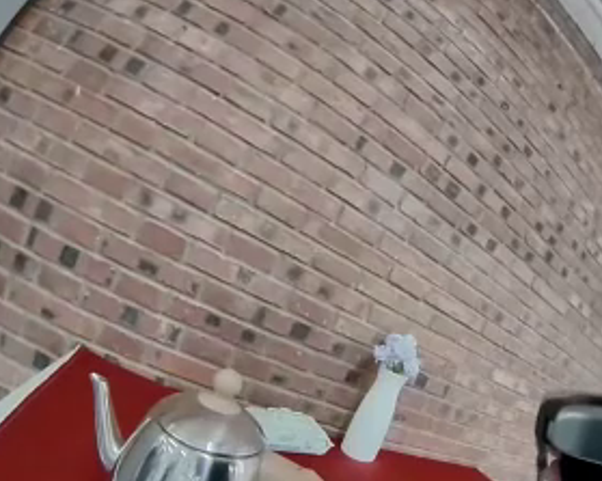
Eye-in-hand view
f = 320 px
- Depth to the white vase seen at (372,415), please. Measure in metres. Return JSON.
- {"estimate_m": 0.707}
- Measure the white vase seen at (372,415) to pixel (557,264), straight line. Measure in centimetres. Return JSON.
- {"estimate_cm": 88.1}
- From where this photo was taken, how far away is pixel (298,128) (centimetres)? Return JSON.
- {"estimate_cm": 82.3}
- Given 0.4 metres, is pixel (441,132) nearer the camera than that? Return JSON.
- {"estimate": false}
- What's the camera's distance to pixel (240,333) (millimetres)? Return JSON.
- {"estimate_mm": 776}
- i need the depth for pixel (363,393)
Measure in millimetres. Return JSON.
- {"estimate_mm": 808}
